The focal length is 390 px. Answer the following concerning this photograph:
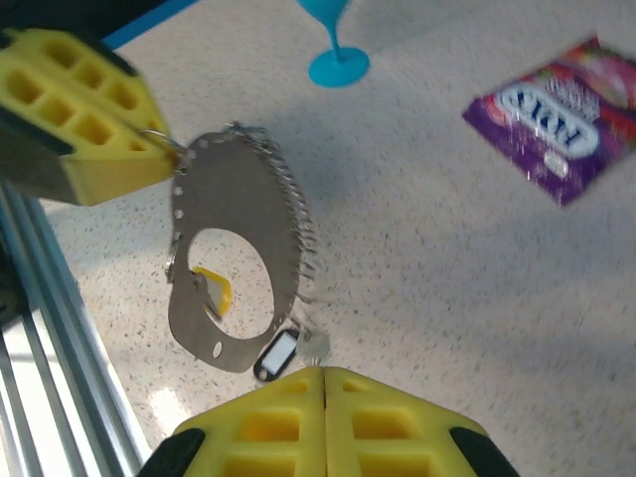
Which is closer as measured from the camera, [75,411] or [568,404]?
[568,404]

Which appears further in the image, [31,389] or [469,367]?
[31,389]

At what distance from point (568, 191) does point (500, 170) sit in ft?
0.194

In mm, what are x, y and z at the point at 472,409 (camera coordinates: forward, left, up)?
(267, -106, -116)

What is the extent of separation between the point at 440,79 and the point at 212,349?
380 mm

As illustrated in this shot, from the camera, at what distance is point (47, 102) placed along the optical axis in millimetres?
132

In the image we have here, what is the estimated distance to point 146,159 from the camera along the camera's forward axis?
0.147 m

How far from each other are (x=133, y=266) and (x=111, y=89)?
266mm

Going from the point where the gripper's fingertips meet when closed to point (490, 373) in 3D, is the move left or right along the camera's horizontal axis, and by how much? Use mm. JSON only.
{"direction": "right", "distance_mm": 121}

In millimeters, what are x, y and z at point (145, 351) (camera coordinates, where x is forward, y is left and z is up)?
(332, 149, -93)

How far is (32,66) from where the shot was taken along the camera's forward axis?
0.130m

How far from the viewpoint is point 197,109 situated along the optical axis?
18.88 inches

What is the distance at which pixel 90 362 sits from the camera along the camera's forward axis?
339 mm

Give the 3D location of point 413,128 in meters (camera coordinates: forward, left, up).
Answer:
(0.402, -0.098, 0.118)

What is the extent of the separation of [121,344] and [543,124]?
1.380ft

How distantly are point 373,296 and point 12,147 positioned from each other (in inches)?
9.97

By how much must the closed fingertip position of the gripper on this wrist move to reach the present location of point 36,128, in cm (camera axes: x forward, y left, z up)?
(3.3, 9.4, 7.2)

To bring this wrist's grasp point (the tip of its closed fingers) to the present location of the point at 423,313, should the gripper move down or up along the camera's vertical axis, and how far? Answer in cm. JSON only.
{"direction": "down", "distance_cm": 2.1}

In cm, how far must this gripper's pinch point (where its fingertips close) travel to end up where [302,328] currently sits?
22.8

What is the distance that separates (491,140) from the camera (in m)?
0.372

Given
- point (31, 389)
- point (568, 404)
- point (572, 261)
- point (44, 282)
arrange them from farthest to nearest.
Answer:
point (44, 282)
point (31, 389)
point (572, 261)
point (568, 404)

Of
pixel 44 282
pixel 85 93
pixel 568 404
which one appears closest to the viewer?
pixel 85 93

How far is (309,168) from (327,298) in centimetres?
14.5

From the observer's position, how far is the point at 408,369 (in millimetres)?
288

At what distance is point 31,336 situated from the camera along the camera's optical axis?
1.185ft

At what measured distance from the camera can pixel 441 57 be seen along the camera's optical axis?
449 mm

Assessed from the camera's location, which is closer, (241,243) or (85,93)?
(85,93)
